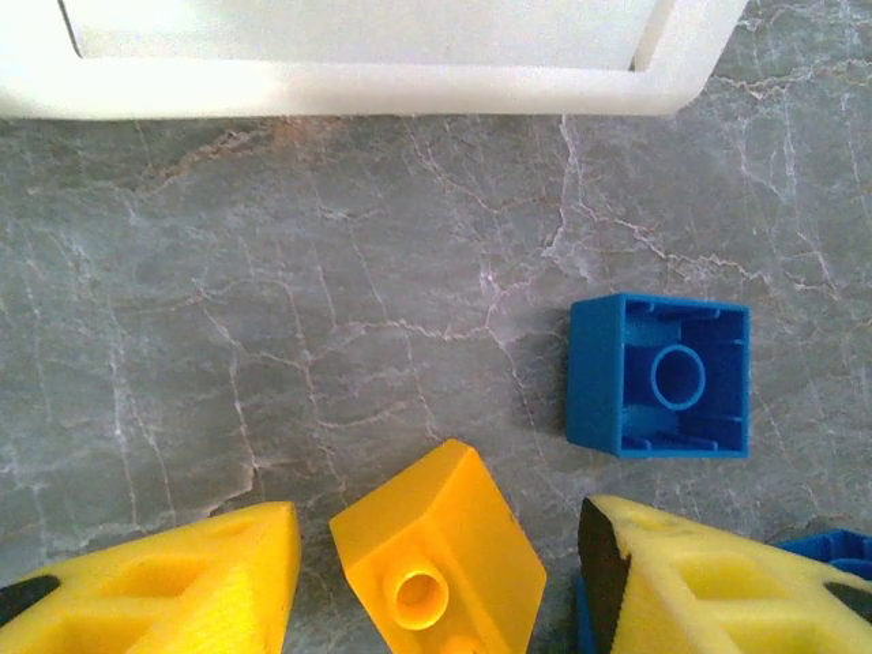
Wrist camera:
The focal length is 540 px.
- To close the horizontal gap between the blue lego at 661,378 and the gripper by moving only the blue lego at 661,378, should it be shifted left or right?
- left
- In a mirror-image copy of this picture, where would the yellow lego at 439,559 be relative to the blue lego at 661,378: left or right?
- right
